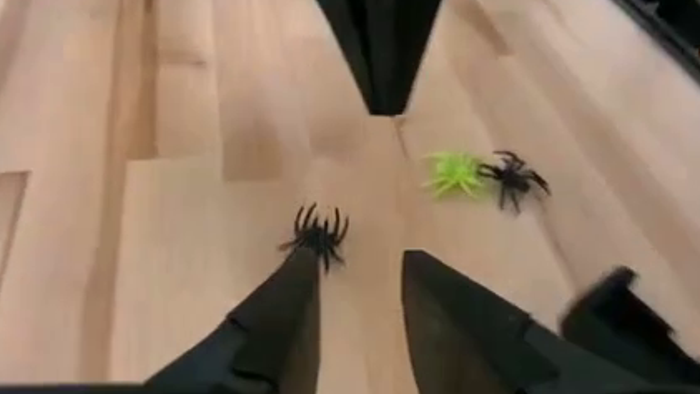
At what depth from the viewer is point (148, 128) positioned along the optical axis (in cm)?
26.1

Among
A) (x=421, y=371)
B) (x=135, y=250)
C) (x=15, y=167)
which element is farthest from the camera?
(x=15, y=167)

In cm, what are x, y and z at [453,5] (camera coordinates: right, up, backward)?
(6.8, 12.7, -35.9)

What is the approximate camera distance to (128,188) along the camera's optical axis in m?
0.23

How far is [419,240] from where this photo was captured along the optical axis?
0.23 meters

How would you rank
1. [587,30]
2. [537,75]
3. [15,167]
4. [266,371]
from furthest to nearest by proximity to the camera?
[587,30]
[537,75]
[15,167]
[266,371]

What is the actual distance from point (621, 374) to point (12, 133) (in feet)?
0.90

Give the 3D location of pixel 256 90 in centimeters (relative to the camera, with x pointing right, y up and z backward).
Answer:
(-5.1, 5.7, -28.6)

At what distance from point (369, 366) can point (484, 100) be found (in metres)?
0.17

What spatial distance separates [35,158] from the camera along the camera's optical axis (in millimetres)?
241

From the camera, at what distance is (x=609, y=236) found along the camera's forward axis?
0.24 meters

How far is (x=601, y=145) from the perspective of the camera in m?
0.28

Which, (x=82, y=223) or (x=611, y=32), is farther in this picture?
(x=611, y=32)

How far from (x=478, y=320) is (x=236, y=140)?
203mm

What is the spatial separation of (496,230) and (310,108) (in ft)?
0.37

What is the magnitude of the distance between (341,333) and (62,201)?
0.13 metres

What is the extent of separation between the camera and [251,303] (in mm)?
79

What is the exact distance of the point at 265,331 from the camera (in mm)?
70

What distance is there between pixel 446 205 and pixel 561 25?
183 millimetres

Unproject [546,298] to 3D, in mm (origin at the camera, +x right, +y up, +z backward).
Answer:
(77, -40, -219)

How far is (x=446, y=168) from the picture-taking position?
0.848 feet

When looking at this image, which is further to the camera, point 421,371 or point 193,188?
point 193,188
